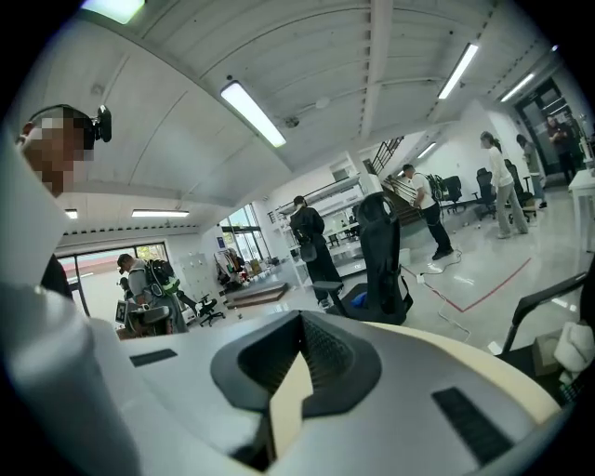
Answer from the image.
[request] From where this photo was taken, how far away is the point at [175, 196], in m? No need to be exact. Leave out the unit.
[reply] 2.1
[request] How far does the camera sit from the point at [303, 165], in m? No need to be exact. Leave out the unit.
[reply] 3.2
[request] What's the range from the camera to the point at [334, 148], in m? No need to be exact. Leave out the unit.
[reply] 2.9
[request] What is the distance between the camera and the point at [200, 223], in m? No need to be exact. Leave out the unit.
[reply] 4.2
